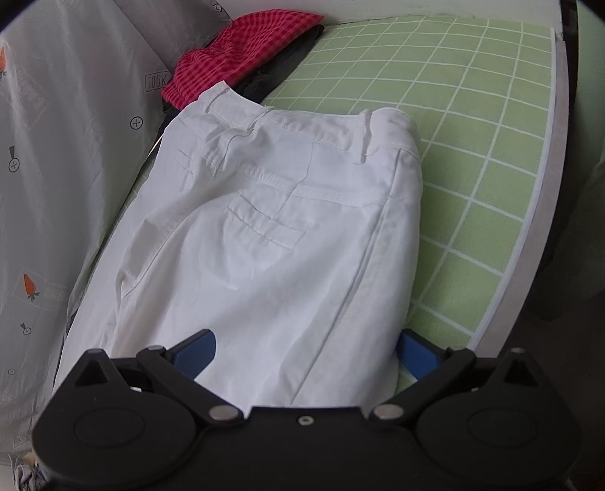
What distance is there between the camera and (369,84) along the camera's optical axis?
0.249m

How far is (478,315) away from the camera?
0.433 ft

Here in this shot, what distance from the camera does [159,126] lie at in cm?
50.0

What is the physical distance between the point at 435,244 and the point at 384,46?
278mm

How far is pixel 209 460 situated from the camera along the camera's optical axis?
0.041m

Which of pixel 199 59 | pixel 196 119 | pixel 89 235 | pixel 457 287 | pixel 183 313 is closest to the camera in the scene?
pixel 457 287

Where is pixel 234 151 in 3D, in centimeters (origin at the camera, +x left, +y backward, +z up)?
(7.0, -24.9, 10.6)

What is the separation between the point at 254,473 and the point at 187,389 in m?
0.033

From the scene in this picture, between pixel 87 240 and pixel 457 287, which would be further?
pixel 87 240

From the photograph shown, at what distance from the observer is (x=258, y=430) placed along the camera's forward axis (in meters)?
0.050

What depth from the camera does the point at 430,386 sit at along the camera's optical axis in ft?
0.212

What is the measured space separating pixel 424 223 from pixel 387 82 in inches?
6.76

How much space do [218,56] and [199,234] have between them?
32.4 cm

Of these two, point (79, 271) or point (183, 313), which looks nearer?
point (183, 313)

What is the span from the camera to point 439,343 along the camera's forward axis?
13.9 cm

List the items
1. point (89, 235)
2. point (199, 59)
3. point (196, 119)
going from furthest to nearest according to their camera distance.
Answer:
point (89, 235) → point (199, 59) → point (196, 119)

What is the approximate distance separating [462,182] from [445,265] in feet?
0.197

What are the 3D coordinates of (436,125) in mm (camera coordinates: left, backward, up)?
(-102, -190, 109)

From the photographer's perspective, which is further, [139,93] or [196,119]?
[139,93]

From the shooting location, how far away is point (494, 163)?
153mm

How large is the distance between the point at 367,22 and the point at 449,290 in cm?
41.9

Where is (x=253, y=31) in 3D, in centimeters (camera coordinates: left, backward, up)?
(9.9, -37.8, 42.0)

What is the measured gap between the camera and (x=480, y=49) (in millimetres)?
190
